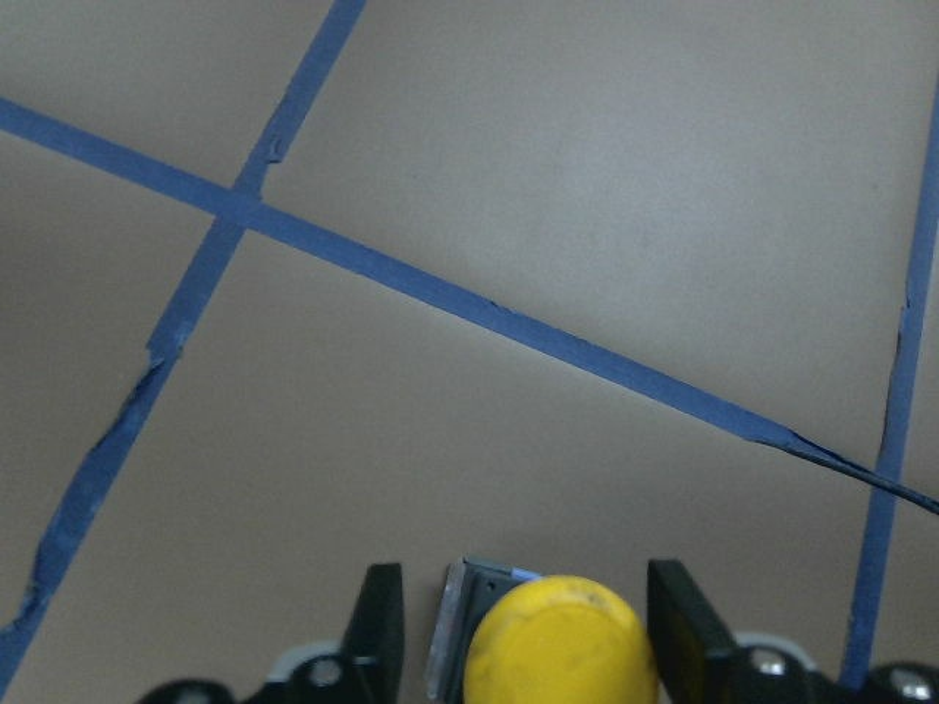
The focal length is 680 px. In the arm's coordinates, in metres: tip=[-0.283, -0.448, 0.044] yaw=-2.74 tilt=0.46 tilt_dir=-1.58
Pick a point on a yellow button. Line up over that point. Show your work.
Yellow button: at (565, 638)
Where the gripper would land: (522, 597)
Gap right in the picture ≈ -0.001 m
Gap up in the picture ≈ -0.006 m
Picture right, in the arm's axes = (cos(yaw), sin(yaw)) = (cos(-2.74), sin(-2.74)) = (-0.920, -0.391)
Picture up, in the arm's axes = (-sin(yaw), cos(yaw)) = (0.391, -0.920)
Move = gap right × picture right + gap up × picture up = -0.001 × (-0.920, -0.391) + (-0.006) × (0.391, -0.920) = (-0.001, 0.006) m
Goal = tip + move = (-0.283, -0.448) + (-0.001, 0.006) = (-0.284, -0.442) m
Distance to move = √((-0.001)² + 0.006²) = 0.006 m
Lined up already (within 0.02 m)? 0.006 < 0.02, so yes
